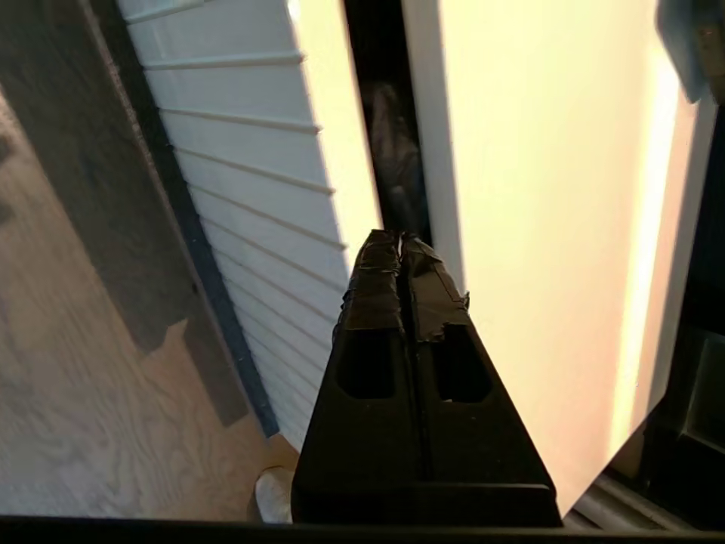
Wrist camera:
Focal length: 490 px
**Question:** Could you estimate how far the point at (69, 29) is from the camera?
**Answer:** 42.9 cm

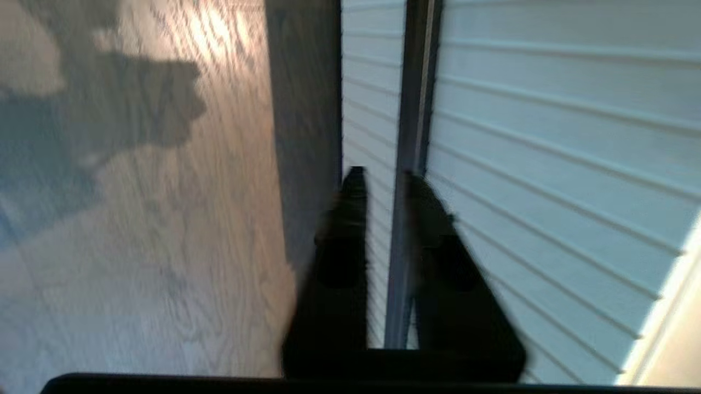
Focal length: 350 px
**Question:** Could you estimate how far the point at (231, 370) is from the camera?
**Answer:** 59.8 cm

